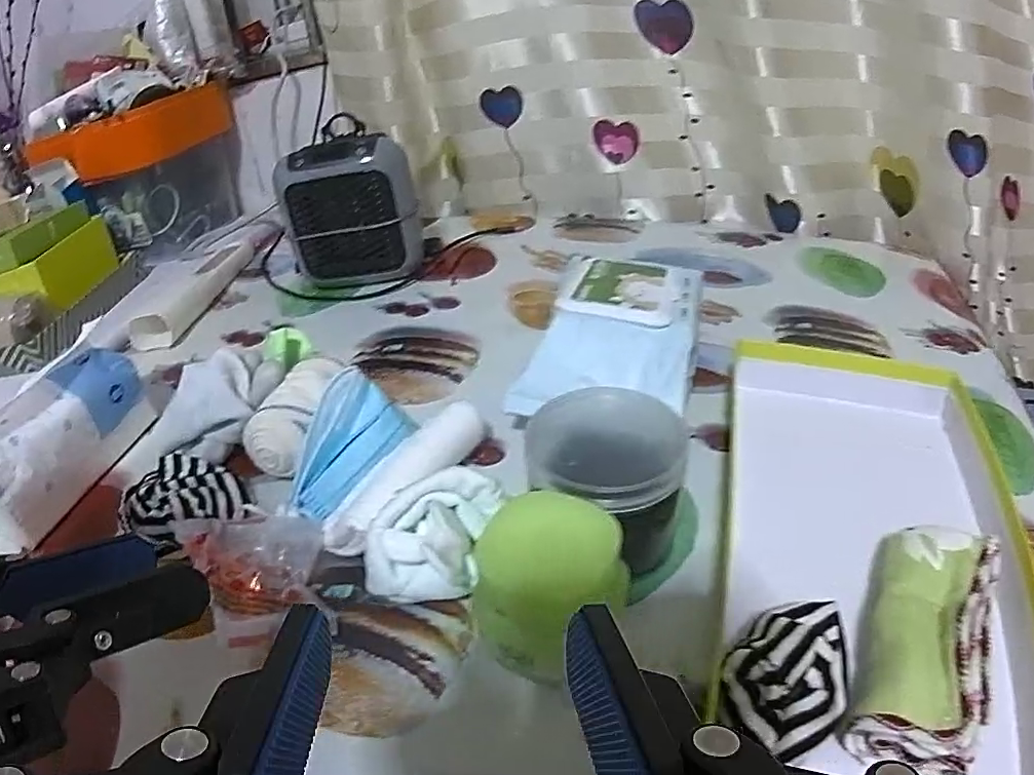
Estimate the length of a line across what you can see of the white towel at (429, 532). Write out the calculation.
Physical span ≈ 5.8 cm
Opposite edges: (406, 601), (452, 468)
Span in the image = sqrt((452 - 406)^2 + (601 - 468)^2) = 141 px
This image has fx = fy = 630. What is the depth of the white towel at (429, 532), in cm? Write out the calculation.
Depth = focal length * physical span / span in the image = 630 * 5.8 / 141 = 25.9 cm
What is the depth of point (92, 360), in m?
0.380
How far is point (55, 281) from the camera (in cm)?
59.6
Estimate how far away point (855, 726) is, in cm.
16.8
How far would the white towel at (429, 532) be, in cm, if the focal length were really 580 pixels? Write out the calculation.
Depth = focal length * physical span / span in the image = 580 * 5.8 / 141 = 23.9 cm
